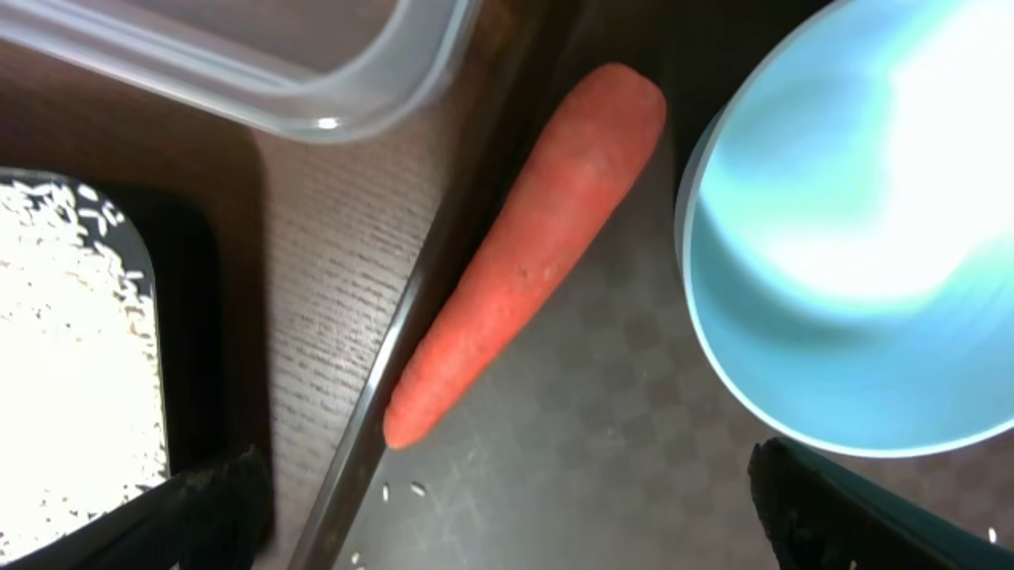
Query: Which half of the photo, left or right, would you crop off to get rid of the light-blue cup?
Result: Right.
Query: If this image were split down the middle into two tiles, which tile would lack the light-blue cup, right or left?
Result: Left.
